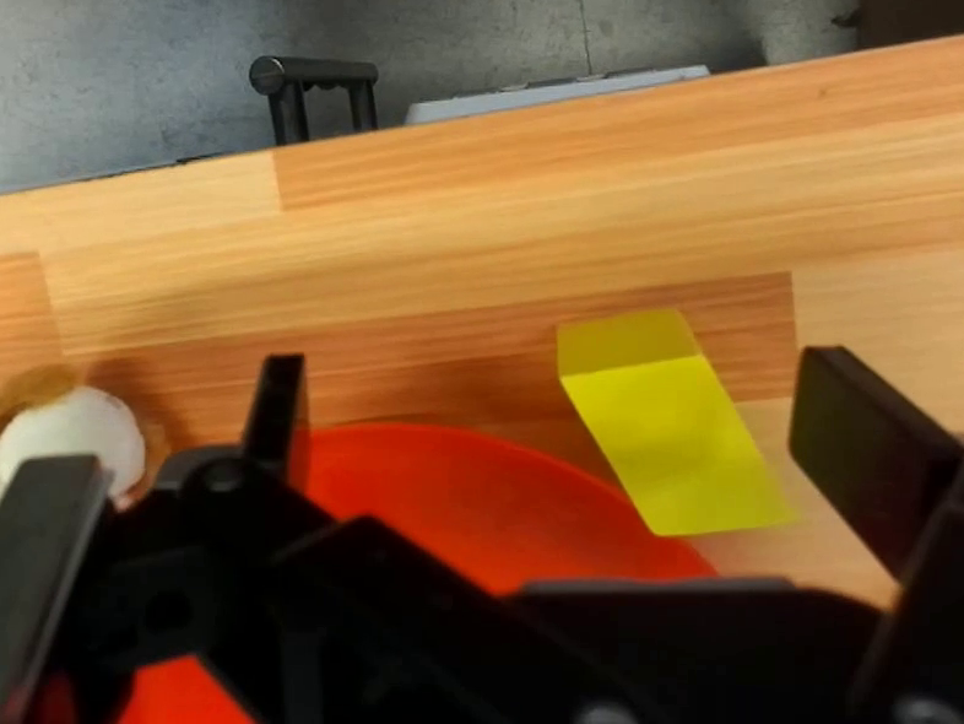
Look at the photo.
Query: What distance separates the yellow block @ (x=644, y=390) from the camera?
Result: Approximately 18.1 cm.
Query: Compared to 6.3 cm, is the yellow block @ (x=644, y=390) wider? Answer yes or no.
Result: No.
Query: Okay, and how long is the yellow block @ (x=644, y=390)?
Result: I'd say 5.3 cm.
